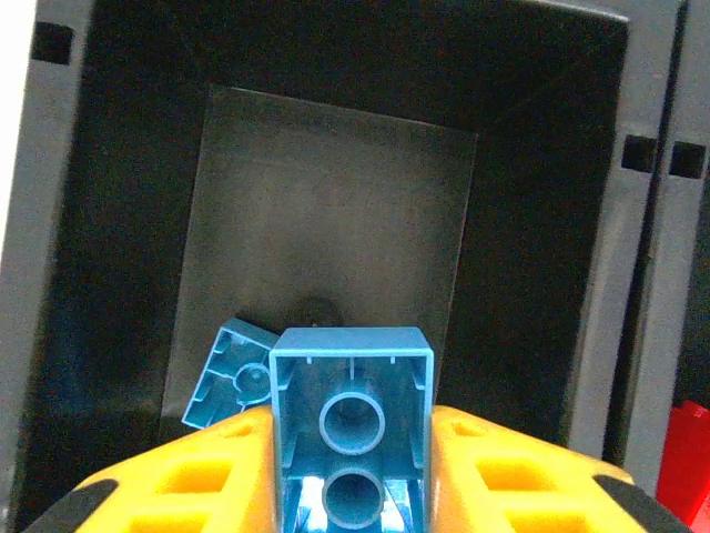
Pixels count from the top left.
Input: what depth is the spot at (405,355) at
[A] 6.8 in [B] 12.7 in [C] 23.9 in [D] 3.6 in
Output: D
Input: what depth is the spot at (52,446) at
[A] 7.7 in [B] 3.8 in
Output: B
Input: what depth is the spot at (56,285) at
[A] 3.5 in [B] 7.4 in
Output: A
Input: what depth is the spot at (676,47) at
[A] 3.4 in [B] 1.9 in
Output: A
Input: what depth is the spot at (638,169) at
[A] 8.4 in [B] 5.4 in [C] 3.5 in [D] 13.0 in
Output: C
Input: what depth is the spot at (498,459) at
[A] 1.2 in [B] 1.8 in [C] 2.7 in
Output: C
